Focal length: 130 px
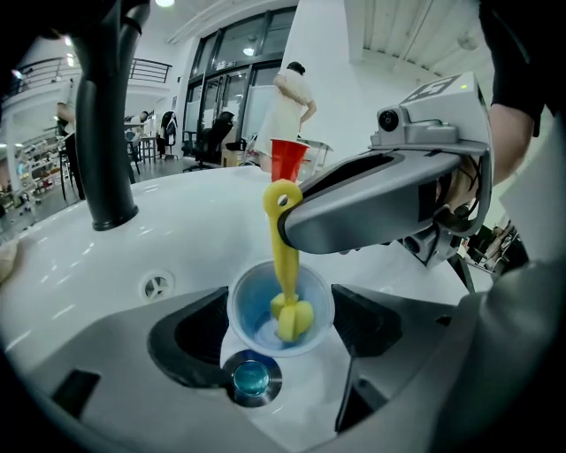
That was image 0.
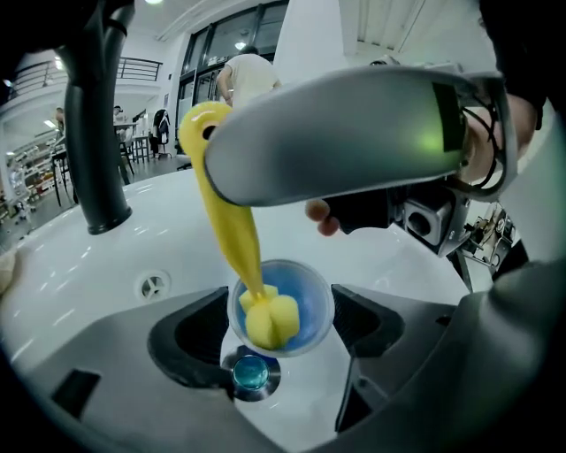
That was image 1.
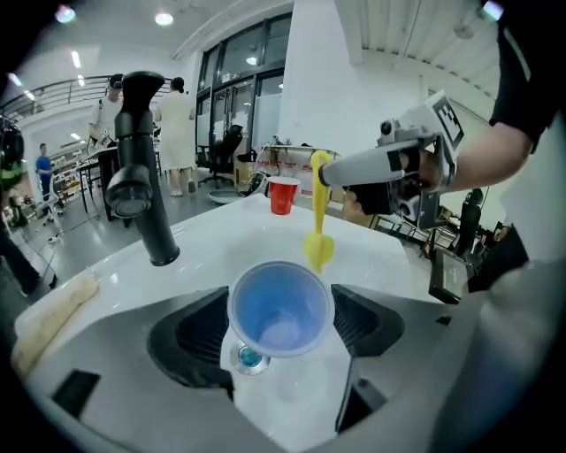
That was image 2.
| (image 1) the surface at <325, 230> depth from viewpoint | 0.1 m |
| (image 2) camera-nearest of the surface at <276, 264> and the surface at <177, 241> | the surface at <276, 264> |
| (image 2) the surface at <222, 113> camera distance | 3.0 m |
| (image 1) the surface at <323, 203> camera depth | 0.1 m |
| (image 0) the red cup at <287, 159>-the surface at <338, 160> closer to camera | the red cup at <287, 159> |
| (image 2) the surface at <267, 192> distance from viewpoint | 1.8 m |
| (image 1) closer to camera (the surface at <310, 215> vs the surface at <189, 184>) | the surface at <310, 215> |
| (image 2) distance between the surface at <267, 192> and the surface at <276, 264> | 1.8 m |
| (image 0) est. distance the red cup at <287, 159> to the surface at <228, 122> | 2.3 m |
